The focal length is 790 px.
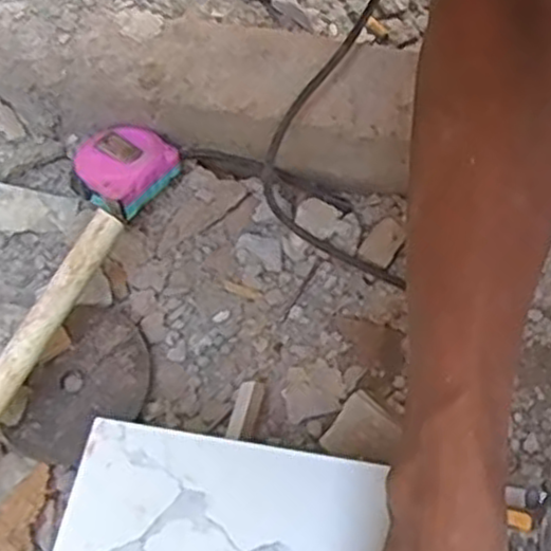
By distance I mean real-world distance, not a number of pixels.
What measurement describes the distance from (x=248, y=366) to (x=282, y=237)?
95 millimetres

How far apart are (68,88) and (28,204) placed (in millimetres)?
88

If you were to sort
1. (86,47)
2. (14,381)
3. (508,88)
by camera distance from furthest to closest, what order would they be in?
(86,47)
(14,381)
(508,88)

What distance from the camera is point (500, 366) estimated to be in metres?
0.302

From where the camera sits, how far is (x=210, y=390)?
54.3 cm

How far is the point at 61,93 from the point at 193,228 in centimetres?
13.2

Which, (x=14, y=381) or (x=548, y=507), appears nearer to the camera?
(x=548, y=507)

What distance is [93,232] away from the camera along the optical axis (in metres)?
0.494

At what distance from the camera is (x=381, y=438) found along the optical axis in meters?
0.475

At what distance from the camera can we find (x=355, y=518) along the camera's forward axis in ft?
1.350

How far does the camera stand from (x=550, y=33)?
0.291m

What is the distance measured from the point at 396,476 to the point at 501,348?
6.7 cm

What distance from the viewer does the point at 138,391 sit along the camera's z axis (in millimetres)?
529

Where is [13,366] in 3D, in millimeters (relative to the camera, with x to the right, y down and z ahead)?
(-150, 51, 475)

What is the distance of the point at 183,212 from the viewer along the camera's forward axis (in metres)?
0.584

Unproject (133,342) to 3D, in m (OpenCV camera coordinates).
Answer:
(-0.092, 0.042, 0.536)

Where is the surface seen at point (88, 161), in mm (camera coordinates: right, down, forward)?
(-129, -80, 555)

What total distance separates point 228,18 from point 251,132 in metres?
0.118

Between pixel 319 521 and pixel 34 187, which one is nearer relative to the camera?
pixel 319 521

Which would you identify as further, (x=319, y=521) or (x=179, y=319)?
(x=179, y=319)

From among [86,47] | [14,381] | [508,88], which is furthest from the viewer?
[86,47]

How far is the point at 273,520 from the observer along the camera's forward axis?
419 mm
